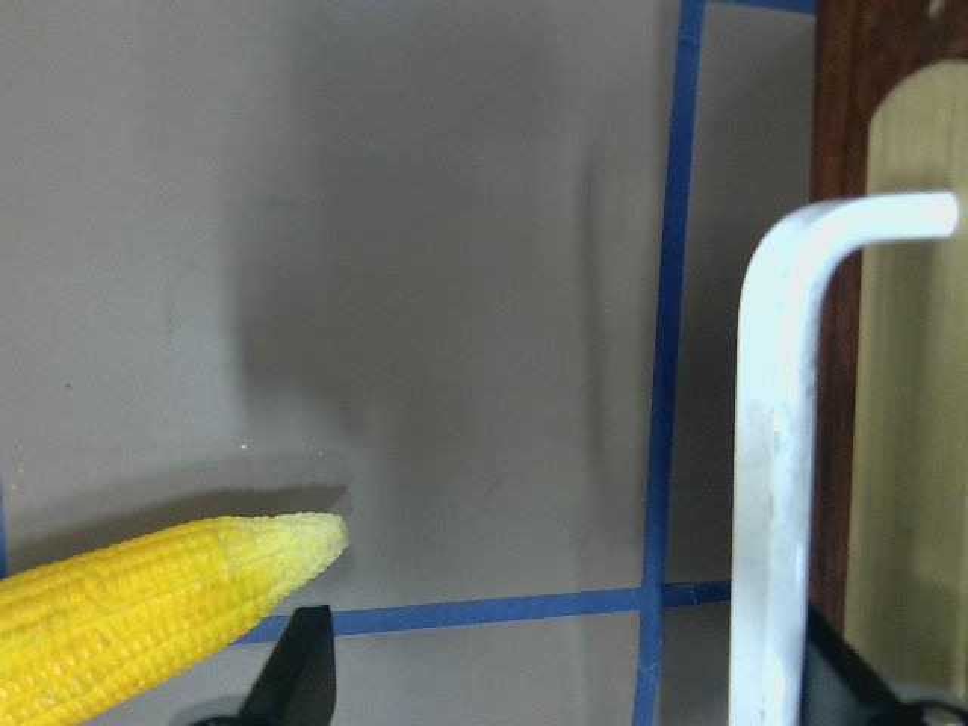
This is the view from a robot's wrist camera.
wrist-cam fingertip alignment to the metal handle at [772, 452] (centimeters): right by 4.1, then up by 4.4
